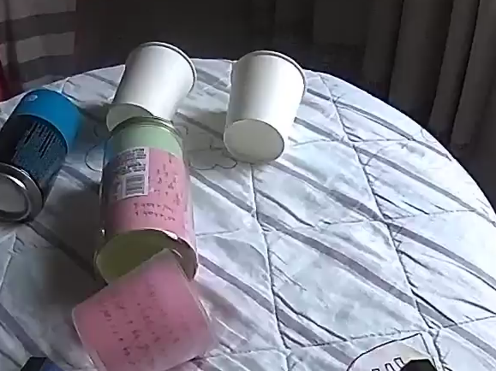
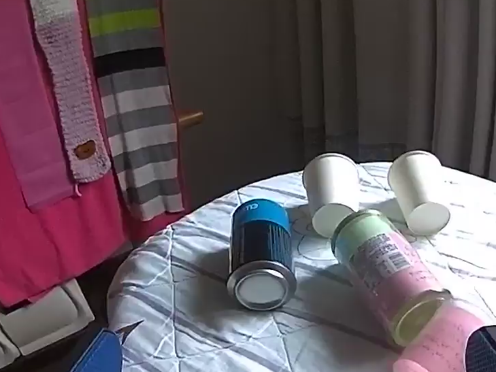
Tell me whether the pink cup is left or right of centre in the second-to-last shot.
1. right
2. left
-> 2
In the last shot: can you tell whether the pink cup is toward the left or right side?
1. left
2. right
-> 2
